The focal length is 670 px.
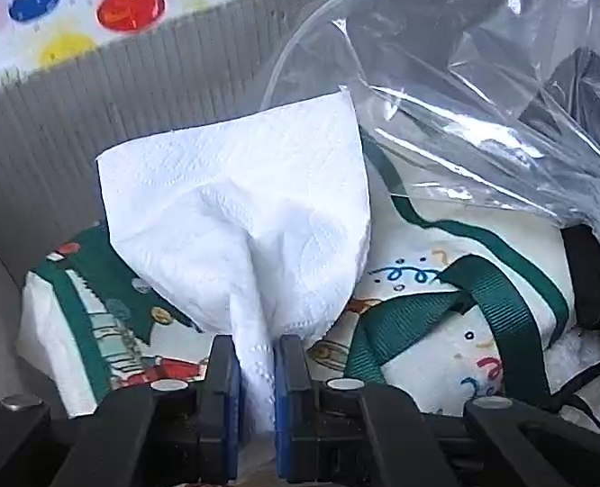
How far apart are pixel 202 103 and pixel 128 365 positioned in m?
0.11

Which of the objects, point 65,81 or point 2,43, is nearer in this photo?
point 65,81

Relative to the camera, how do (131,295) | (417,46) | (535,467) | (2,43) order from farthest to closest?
(2,43) > (417,46) > (131,295) > (535,467)

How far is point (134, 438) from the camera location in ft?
0.28

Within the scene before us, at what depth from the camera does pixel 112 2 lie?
1.318ft

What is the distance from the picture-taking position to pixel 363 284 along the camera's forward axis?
0.19 metres

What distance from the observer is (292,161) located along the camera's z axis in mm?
191

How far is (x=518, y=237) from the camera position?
19.9cm

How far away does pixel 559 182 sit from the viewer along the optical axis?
7.40 inches

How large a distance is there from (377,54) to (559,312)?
9.6 centimetres

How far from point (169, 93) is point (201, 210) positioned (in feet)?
0.23

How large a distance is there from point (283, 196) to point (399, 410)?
98mm

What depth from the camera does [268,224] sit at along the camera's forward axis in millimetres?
180

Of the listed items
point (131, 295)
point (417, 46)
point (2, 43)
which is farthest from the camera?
point (2, 43)

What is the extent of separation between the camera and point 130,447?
8.3 cm

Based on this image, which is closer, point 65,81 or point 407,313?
point 407,313

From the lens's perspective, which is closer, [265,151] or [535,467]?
[535,467]

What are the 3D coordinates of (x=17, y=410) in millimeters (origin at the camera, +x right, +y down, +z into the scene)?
(-41, 25, 92)

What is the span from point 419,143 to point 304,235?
51 mm

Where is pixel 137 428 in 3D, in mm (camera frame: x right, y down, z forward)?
(-22, 26, 88)

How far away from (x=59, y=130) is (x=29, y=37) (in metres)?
0.21

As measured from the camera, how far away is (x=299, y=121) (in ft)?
0.64

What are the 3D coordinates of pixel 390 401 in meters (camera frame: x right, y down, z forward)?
(0.014, 0.025, 0.103)
